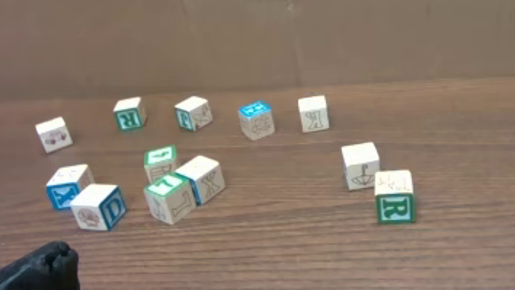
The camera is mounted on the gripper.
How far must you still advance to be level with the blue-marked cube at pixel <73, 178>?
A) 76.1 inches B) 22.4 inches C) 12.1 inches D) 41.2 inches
C
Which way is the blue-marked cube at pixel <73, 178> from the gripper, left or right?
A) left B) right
A
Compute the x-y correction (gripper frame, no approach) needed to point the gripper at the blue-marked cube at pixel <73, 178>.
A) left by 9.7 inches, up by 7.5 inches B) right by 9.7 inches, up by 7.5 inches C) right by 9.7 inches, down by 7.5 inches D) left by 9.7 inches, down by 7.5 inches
D
